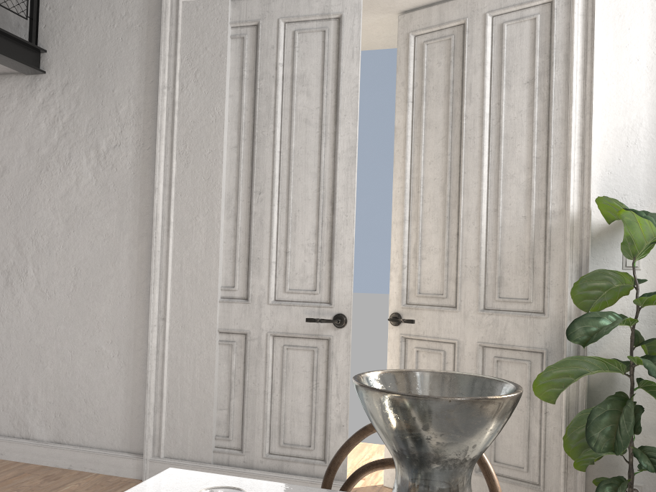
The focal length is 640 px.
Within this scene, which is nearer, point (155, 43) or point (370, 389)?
point (370, 389)

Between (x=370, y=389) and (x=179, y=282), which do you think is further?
(x=179, y=282)

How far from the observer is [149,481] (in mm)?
1349

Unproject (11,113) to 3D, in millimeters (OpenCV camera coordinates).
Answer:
(-2049, -855, 4132)

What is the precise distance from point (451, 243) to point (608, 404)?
1254 mm

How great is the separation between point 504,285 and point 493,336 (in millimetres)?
273

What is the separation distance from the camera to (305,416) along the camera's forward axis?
3492 millimetres

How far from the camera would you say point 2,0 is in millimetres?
4200

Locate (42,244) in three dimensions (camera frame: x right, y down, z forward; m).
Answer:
(-1.80, -0.01, 4.01)

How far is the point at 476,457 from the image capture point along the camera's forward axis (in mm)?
415

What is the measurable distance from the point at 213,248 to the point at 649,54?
2447 millimetres

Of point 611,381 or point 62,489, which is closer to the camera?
point 611,381

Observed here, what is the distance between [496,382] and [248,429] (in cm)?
329

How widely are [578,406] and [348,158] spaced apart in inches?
67.3

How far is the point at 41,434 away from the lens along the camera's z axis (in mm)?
3938

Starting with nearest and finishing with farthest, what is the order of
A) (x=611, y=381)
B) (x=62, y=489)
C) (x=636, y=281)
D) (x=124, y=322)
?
1. (x=636, y=281)
2. (x=611, y=381)
3. (x=62, y=489)
4. (x=124, y=322)

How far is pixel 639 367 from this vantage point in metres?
2.98

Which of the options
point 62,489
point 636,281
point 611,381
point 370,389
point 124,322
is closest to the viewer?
point 370,389

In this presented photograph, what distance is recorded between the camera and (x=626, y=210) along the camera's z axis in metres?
2.50

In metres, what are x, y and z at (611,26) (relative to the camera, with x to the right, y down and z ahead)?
(1.37, -1.06, 3.10)

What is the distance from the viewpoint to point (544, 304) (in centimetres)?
319

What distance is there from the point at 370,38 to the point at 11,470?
139 inches

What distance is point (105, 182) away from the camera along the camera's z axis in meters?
3.90
